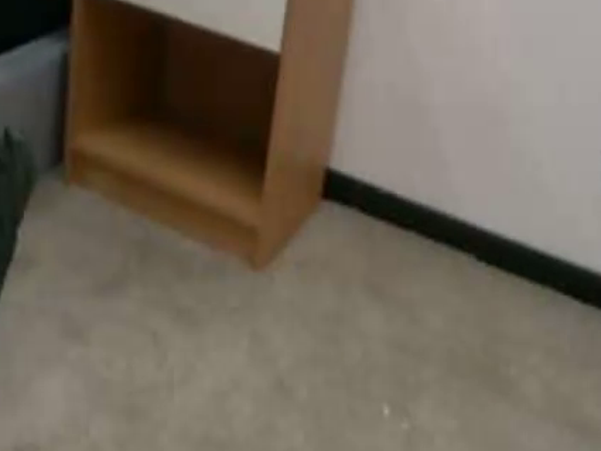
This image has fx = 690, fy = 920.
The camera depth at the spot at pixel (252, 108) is 1.4 m.
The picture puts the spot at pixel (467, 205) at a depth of 1.3 m.
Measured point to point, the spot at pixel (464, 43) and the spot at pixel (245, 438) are 0.7 m apart.
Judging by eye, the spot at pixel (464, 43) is 1.3 m from the camera.
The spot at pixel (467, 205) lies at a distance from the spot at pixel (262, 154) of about 0.4 m.
